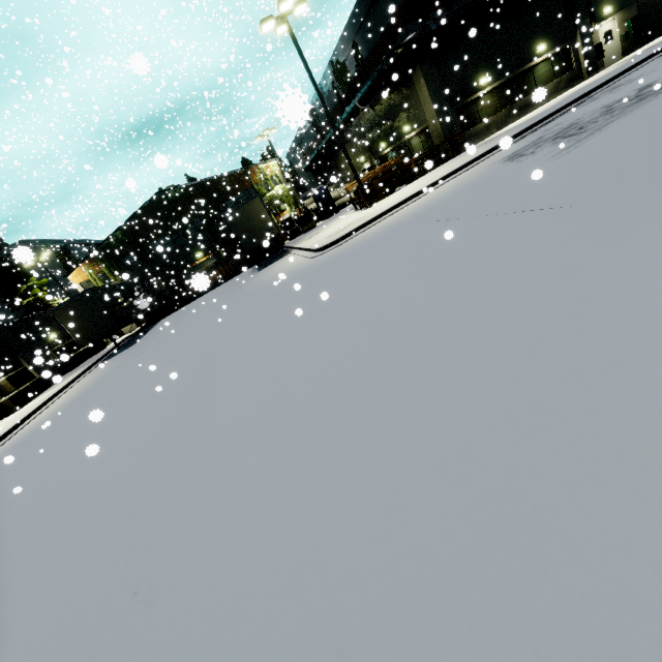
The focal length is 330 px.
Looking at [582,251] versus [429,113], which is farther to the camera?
[429,113]

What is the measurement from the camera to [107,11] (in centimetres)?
1024

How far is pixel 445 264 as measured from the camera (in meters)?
5.98

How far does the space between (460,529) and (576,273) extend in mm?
3158

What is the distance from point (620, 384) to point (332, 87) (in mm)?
36223

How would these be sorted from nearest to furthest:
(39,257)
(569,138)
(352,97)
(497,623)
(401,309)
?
(497,623) < (401,309) < (569,138) < (352,97) < (39,257)

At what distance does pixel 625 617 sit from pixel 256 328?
8349 millimetres

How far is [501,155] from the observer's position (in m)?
13.7

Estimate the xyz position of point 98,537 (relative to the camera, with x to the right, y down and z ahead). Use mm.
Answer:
(-2731, 2427, 3893)

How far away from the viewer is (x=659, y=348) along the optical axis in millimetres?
2393

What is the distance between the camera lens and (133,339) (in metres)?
24.9

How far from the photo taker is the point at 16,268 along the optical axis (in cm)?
3084

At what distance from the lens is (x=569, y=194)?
5.91 meters

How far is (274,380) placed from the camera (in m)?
5.30

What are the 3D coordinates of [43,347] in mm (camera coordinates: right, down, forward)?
(-21937, 1225, 25297)

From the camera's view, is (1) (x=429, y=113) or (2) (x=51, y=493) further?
(1) (x=429, y=113)

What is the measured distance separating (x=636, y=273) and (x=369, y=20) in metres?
26.5

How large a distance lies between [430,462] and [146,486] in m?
3.86

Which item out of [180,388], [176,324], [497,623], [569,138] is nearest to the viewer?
[497,623]

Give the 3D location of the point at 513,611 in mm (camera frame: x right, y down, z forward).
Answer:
(860, 1323, 1560)

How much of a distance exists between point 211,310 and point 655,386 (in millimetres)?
16935

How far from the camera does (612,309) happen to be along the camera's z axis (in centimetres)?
294
